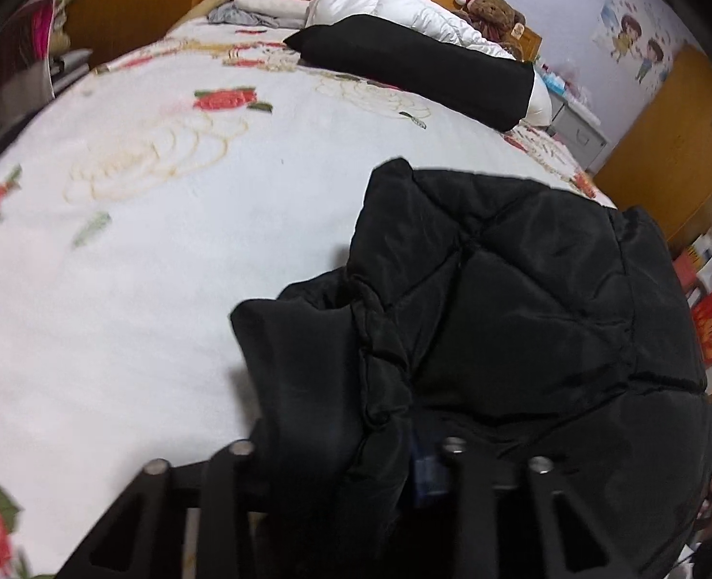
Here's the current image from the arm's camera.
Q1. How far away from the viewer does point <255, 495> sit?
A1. 6.3 centimeters

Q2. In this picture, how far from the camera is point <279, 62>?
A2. 44.9 centimeters

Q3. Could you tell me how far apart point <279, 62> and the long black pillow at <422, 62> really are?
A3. 28.3 centimeters

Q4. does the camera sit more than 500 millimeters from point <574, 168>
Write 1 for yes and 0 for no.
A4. 1

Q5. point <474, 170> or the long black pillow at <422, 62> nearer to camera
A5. point <474, 170>

